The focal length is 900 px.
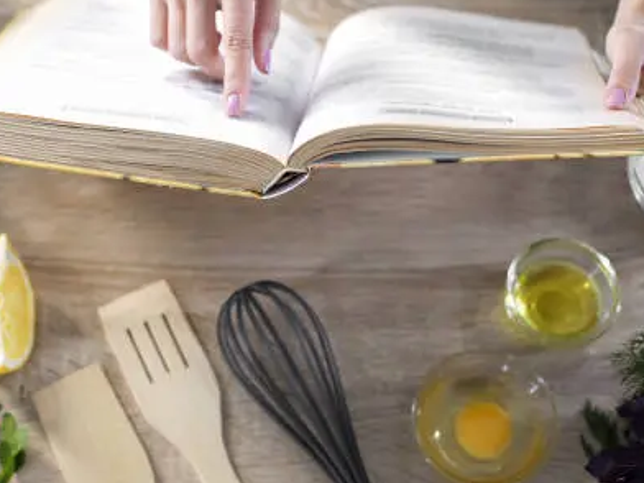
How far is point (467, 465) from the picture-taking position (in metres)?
0.78

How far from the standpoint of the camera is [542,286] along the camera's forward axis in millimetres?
825

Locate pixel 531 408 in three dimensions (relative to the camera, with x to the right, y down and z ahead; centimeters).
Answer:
(18, 14, 79)

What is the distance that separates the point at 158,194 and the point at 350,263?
20cm

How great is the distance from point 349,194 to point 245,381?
0.21m

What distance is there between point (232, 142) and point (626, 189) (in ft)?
1.30

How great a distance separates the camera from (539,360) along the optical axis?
2.66 ft

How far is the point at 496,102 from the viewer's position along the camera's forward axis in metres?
0.75

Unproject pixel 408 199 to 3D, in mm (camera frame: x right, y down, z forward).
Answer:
(82, -40, 862)

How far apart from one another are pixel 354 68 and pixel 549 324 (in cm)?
29

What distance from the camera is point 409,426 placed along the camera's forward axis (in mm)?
785

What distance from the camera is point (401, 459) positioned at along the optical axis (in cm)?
78

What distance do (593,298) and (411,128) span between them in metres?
0.26

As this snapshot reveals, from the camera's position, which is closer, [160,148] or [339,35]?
[160,148]

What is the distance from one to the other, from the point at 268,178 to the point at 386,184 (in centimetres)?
19

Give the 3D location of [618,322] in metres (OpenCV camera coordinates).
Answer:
(0.27, 0.07, 0.82)

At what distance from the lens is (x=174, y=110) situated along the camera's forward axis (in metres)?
0.75

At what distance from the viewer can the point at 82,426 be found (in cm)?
77

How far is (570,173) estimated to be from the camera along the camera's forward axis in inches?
34.5
